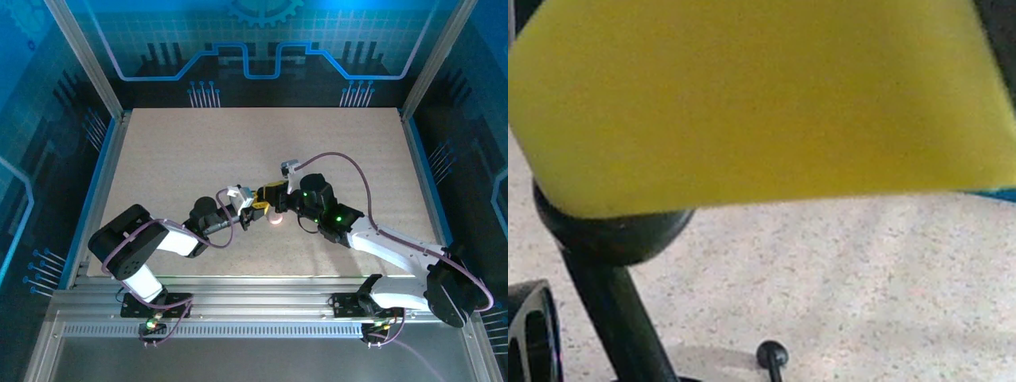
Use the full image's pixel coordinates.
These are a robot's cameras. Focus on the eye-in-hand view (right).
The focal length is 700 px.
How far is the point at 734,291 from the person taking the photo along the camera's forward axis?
431 mm

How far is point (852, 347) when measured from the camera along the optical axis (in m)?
0.39

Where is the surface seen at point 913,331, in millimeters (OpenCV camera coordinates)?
(86, 81, 414)

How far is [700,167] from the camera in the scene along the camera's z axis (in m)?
0.05

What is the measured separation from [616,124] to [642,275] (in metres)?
0.39

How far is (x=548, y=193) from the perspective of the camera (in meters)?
0.06

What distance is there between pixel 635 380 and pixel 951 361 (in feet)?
1.14

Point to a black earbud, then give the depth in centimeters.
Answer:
[617, 303], 6.6 centimeters

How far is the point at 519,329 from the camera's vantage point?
6.9 centimetres

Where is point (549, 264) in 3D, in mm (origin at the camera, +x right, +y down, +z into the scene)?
(-137, 47, 435)

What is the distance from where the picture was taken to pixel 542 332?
0.276ft

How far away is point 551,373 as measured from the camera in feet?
0.29

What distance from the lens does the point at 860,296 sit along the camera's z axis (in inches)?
17.47

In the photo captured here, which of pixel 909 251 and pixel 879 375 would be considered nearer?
pixel 879 375

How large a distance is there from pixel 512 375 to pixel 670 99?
0.102 feet

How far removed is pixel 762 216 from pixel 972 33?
49.2 cm

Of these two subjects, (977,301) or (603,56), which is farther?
(977,301)

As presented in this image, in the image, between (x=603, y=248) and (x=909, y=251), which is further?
(x=909, y=251)
